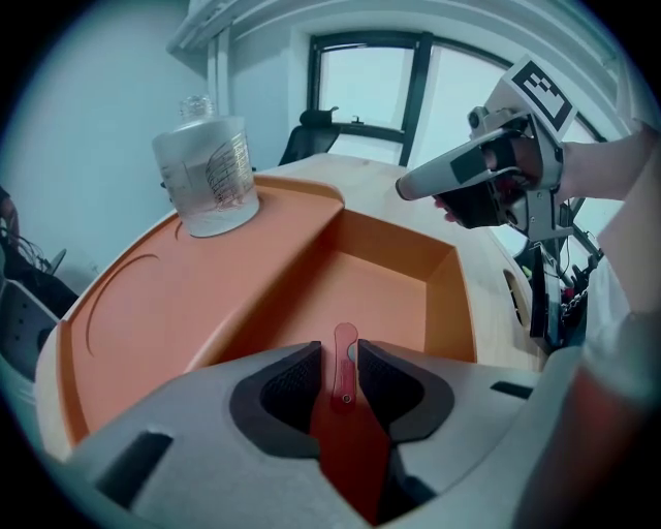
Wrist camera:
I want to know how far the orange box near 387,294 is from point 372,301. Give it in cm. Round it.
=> 2 centimetres
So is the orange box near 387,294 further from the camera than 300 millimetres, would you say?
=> nope
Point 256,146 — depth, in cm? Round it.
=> 122 centimetres
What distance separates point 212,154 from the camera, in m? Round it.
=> 0.06 metres
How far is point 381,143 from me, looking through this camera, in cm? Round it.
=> 108 centimetres
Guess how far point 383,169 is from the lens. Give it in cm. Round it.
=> 57 centimetres
